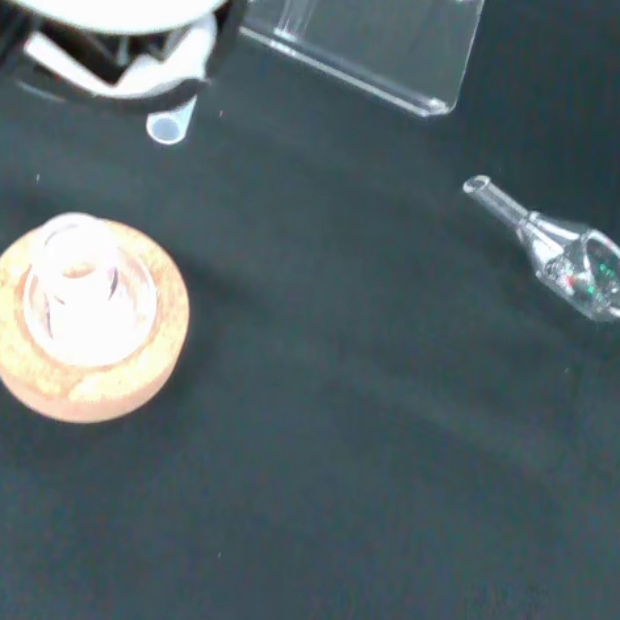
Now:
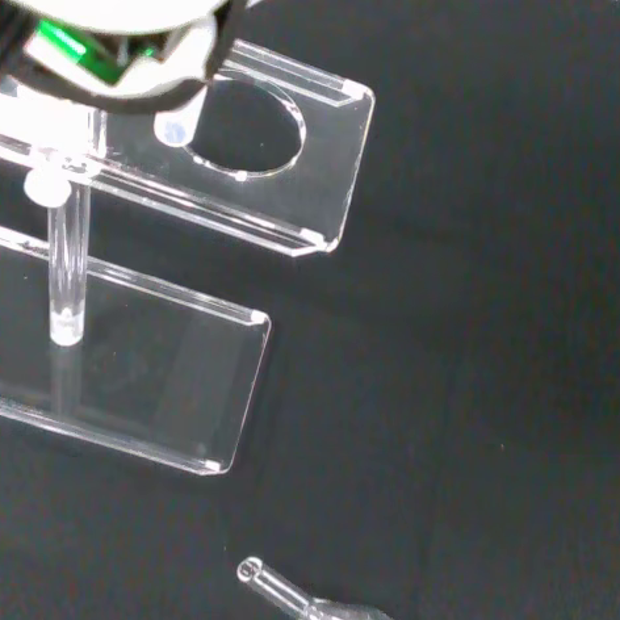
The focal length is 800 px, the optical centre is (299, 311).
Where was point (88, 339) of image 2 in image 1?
out of view
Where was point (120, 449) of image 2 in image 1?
[357, 86]
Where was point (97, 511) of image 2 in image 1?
[343, 131]
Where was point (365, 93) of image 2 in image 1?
out of view
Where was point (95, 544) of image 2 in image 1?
[343, 155]
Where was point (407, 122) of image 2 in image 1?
out of view
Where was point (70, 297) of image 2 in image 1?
out of view
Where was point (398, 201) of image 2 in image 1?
out of view
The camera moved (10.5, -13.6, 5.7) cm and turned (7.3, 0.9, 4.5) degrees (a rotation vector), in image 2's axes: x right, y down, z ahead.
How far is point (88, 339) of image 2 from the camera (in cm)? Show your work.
In image 1: out of view, so can't triangulate
Depth ≈ 42.1 cm
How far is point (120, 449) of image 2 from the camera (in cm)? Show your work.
In image 1: (357, 86)
Lens distortion: small
Corrected for the turn = (357, 86) rotated by (-7.3, -0.9, -4.5) degrees = (330, 190)
Shift in y = 190 - 449 = -259 px
Pixels from centre = 190 - 311 = -121 px
Depth = (focal length · move down - pixels from centre · move ahead) / shift = (800 · (-13.6) - (-121) · 5.7) / (-259) = (-10880 - (-689.7)) / (-259) = -10190.3 / (-259) = 39.3 cm
